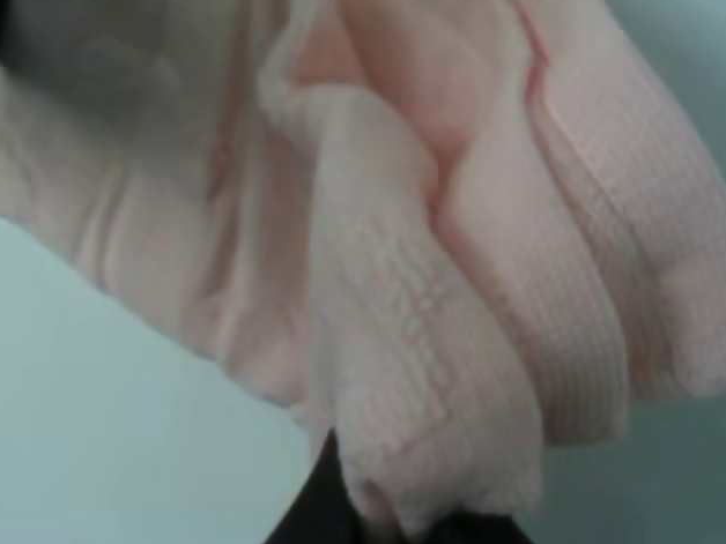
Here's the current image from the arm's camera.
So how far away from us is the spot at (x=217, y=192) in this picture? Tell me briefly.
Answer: That's 180 millimetres.
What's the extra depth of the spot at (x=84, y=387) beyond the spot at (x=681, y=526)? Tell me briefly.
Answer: Around 59 millimetres deeper.
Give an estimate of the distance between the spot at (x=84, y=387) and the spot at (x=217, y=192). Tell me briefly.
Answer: Best guess: 89 millimetres.
